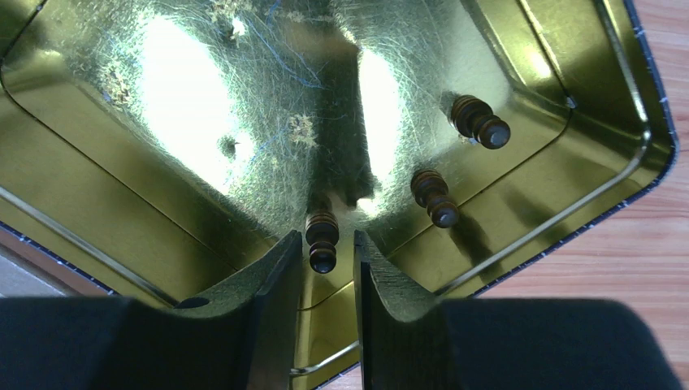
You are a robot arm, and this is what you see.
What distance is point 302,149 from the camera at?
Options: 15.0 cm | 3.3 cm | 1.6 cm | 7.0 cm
15.0 cm
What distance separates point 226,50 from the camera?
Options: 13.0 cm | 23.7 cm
13.0 cm
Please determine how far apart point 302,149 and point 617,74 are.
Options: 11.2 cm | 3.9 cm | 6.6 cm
11.2 cm
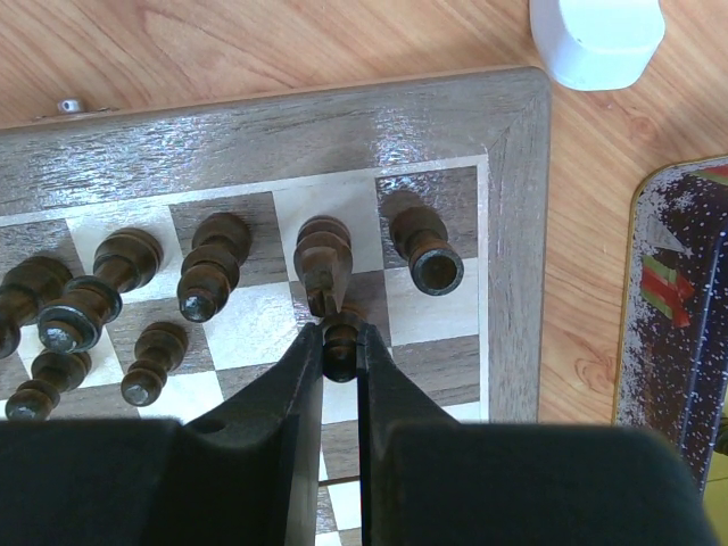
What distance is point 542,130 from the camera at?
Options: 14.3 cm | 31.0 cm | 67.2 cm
14.3 cm
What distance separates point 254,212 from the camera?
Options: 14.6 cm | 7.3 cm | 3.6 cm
14.6 cm
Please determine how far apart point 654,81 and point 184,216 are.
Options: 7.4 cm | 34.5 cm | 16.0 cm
16.0 cm
